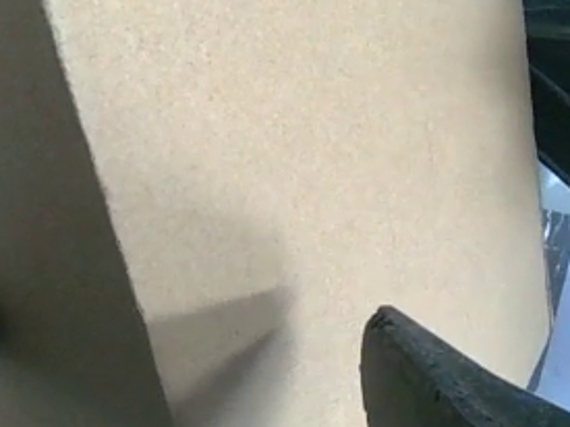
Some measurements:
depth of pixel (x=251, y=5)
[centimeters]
13.6 cm
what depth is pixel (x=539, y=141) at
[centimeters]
29.3 cm
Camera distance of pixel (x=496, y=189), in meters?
0.248 m
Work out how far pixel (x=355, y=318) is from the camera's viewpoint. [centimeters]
17.4 cm
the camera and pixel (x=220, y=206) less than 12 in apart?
yep
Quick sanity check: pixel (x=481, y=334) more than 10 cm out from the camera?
yep
